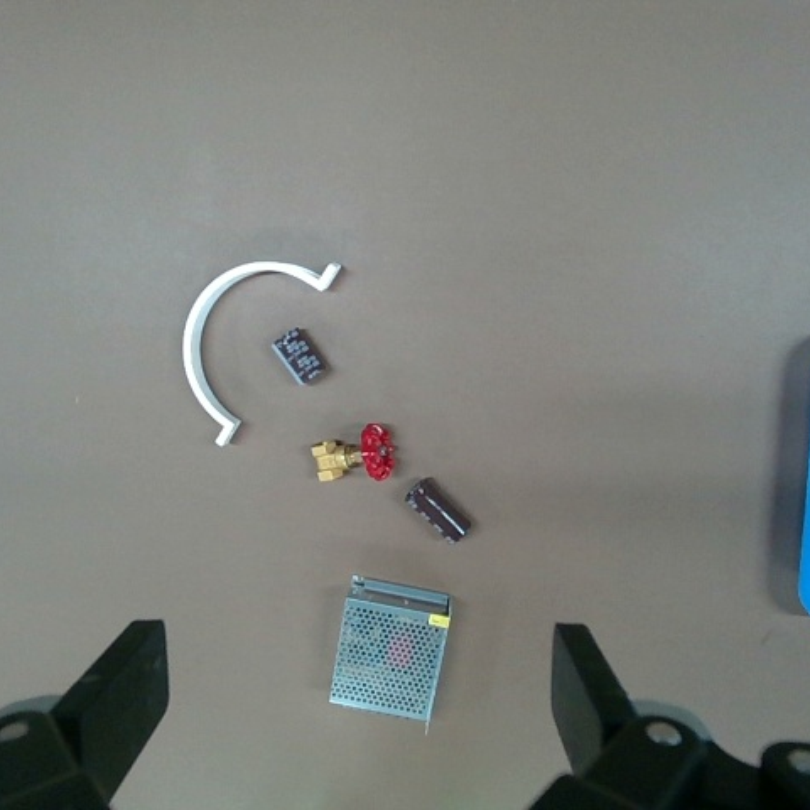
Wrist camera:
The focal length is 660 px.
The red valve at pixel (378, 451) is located 41.7 centimeters from the end effector's fingertips.
